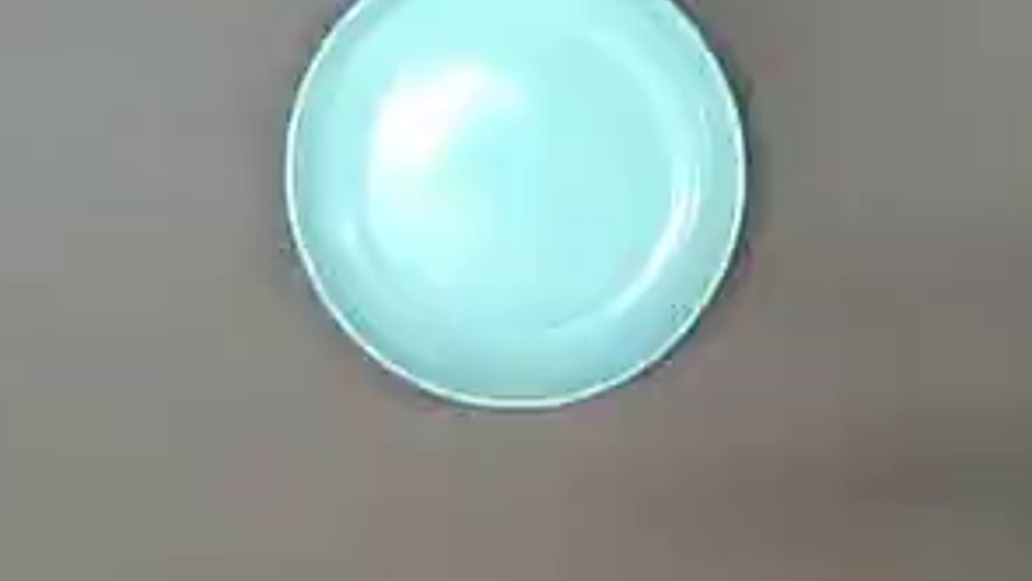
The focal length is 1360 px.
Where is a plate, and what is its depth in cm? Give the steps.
Location: (516, 138)
Edge pixels: (288, 175), (743, 175)
Span in pixels = 743 - 288 = 455 px
Actual span ≈ 19.8 cm
Distance = focal length × actual span / span in pixels = 1360 × 19.8 / 455 = 59.2 cm
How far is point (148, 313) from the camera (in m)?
0.626
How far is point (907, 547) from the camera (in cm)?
65.2
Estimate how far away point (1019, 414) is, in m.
0.638
